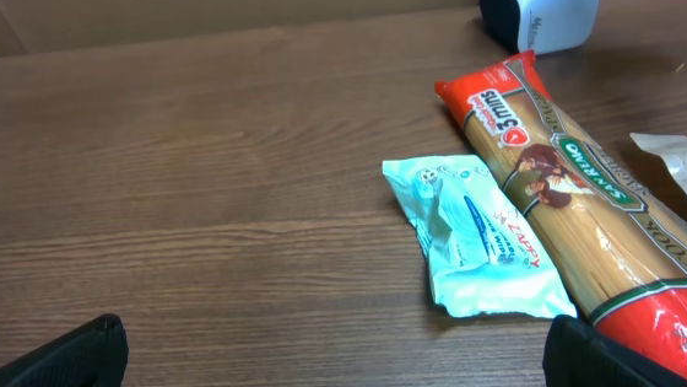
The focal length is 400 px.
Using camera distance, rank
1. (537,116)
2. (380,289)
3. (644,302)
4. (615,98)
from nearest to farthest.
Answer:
(644,302)
(380,289)
(537,116)
(615,98)

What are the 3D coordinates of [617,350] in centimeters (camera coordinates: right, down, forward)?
(5.0, 2.9, 7.4)

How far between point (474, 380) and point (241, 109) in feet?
1.108

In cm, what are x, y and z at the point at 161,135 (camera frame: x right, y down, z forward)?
(-18.9, -6.0, 40.5)

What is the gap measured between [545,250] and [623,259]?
0.135 feet

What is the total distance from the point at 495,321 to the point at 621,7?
508 millimetres

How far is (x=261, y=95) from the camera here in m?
0.445

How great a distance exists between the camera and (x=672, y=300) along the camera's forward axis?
0.672 ft

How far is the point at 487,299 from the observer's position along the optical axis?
233 mm

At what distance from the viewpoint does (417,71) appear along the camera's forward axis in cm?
45.3

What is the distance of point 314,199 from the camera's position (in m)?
0.323

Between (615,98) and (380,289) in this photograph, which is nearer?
(380,289)

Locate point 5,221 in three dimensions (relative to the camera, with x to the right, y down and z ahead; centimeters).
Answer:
(-29.3, 2.4, 33.0)

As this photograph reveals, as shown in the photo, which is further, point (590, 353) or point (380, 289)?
point (380, 289)

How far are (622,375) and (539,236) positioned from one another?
207 mm

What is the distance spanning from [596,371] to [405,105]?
35.9 cm

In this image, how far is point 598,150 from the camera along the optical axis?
0.963ft

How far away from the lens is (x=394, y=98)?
0.418 meters

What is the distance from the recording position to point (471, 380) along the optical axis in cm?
21.7

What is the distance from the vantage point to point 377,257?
279 mm

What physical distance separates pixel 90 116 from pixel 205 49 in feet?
0.585

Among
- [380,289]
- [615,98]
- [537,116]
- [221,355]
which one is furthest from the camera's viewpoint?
[615,98]

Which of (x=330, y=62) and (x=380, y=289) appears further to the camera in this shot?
(x=330, y=62)
